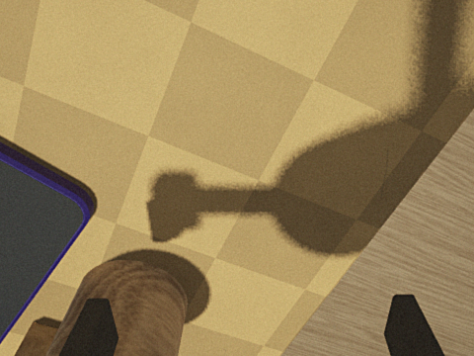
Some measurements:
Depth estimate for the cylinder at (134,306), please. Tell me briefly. Somewhere near 7.0 inches.
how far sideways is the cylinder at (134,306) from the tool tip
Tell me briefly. About 1.9 inches left, I think.
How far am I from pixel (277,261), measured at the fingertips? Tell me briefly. approx 1.9 inches
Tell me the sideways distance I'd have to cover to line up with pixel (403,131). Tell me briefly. 2.2 inches right, approximately.
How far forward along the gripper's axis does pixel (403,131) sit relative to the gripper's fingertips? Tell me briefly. Still 1.7 inches.
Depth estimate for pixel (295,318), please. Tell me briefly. Pixel (295,318) sits about 8.5 inches away.
